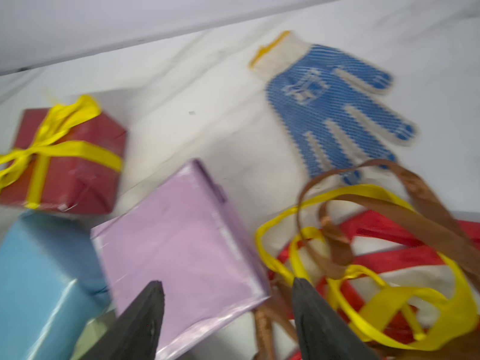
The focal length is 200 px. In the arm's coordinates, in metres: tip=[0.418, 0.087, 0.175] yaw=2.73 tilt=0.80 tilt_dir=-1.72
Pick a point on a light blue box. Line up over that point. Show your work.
Light blue box: pixel (37, 295)
Going straight down, the gripper lands at: (251, 270)
Offset right in the picture ≈ -0.233 m
Offset up in the picture ≈ -0.033 m
Picture right, in the arm's axes = (cos(yaw), sin(yaw)) = (cos(2.73), sin(2.73)) = (-0.916, 0.400)
Picture up, in the arm's axes = (-sin(yaw), cos(yaw)) = (-0.400, -0.916)
Move = offset right × picture right + offset up × picture up = -0.233 × (-0.916, 0.400) + (-0.033) × (-0.400, -0.916) = (0.227, -0.063) m
Target = tip + move = (0.418, 0.087) + (0.227, -0.063) = (0.645, 0.024) m
Distance to move = √(0.227² + (-0.063)²) = 0.236 m
Lined up already (within 0.02 m)? 0.236 ≥ 0.02, so no
